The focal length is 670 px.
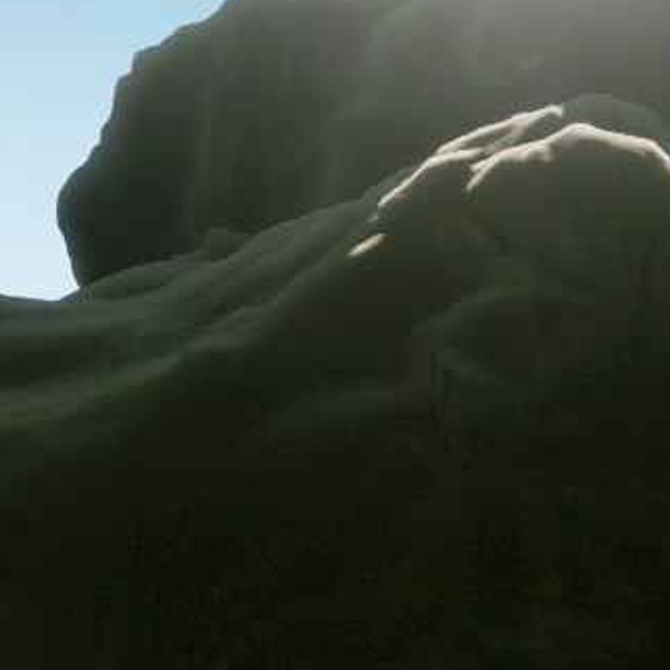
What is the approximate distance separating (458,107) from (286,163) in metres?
9.06

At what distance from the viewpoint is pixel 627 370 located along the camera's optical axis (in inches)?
307

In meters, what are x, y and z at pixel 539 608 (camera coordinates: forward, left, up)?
(9.09, -2.76, -3.56)

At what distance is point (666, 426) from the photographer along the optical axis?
749 centimetres

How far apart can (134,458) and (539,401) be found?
5293mm

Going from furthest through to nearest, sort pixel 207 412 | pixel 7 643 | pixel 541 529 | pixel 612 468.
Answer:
1. pixel 7 643
2. pixel 207 412
3. pixel 541 529
4. pixel 612 468

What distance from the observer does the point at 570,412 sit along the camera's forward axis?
25.8 feet

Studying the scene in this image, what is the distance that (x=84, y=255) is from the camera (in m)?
33.4

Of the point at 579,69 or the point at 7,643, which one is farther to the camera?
the point at 579,69

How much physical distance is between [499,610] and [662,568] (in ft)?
7.70

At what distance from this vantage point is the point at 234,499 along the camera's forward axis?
30.6 feet

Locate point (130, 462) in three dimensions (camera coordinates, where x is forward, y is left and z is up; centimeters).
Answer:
(963, 251, -154)

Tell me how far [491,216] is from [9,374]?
10034 mm

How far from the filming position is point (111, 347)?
14.1 meters

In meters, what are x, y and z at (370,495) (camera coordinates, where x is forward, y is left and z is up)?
(9.82, -0.58, -2.17)

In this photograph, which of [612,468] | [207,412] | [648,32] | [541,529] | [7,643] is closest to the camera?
[612,468]

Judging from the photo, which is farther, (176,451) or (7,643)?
(7,643)

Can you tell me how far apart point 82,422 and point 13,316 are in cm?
822

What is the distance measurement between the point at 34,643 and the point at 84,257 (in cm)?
2548

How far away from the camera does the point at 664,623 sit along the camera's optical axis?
905 centimetres

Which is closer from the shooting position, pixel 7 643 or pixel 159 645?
pixel 159 645

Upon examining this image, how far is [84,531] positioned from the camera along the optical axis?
9106 mm

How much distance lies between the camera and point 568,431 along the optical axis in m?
7.64
